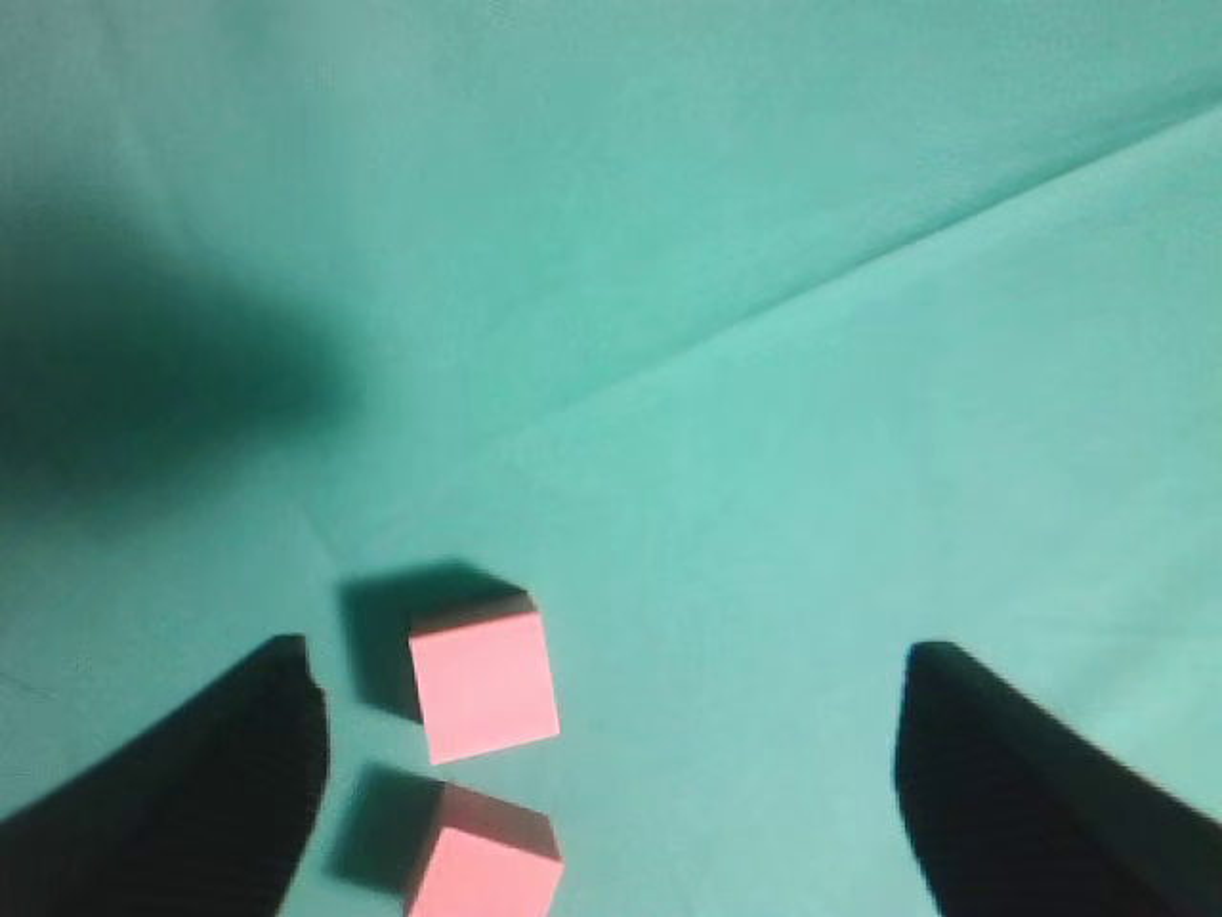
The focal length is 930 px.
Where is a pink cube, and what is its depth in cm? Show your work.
Location: (482, 663)
Edges: (467, 609), (500, 748)
Span in the image = sqrt((500 - 467)**2 + (748 - 609)**2) = 143 px
Actual span ~ 3.3 cm
Distance = focal length * actual span / span in the image = 930 * 3.3 / 143 = 21.5 cm
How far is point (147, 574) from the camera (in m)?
0.23
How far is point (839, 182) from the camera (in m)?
0.25
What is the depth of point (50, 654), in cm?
22.4
